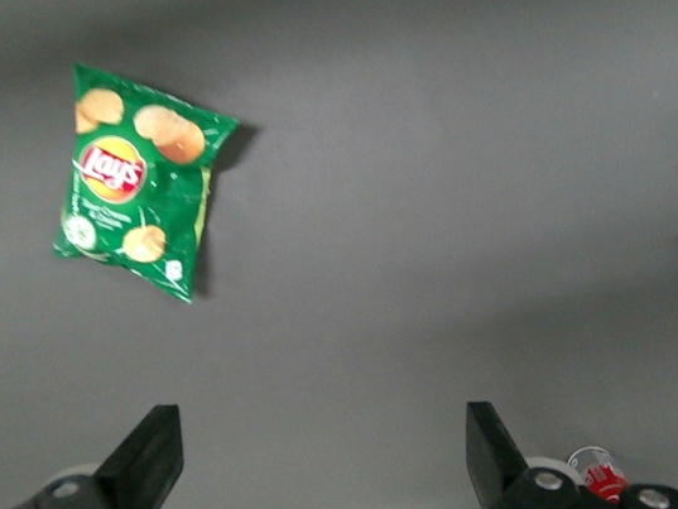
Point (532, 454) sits 0.550 m from the camera.
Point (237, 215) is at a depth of 0.546 m.
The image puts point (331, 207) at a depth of 0.532 m.
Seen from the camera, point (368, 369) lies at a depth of 0.557 m.
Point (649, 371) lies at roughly 0.519 m from the camera.
